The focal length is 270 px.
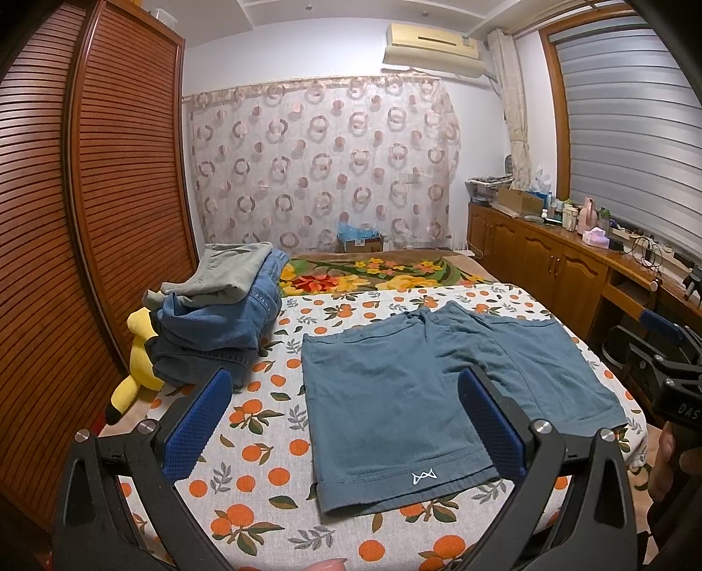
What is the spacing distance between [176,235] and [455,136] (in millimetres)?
2227

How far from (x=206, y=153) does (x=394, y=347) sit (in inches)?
92.28

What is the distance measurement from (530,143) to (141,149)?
2624 mm

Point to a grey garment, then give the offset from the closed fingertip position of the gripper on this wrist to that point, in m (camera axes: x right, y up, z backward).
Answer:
[228,274], offset (-0.136, 0.061, -0.170)

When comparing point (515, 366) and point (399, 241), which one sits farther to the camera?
point (399, 241)

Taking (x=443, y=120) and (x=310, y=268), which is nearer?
(x=310, y=268)

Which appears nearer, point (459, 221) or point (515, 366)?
point (515, 366)

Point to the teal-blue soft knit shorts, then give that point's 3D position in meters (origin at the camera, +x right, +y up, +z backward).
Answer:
(417,387), at (0.084, -0.102, -0.289)

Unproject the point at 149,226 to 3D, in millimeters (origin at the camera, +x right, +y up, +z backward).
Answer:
(-786, 284, -870)

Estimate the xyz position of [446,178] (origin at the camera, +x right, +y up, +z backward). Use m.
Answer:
(0.885, 1.018, -2.058)

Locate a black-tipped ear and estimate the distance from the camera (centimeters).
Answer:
[123,397], 47.3 centimeters

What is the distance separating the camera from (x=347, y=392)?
0.291 metres

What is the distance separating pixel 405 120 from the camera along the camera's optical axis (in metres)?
1.862

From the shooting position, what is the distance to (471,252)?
2.271 m

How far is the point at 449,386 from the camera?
0.943 feet

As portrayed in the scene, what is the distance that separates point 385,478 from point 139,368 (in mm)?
654

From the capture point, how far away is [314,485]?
199mm

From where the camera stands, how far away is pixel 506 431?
64 millimetres

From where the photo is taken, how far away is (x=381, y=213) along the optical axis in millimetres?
2189

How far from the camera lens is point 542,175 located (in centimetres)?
158.8
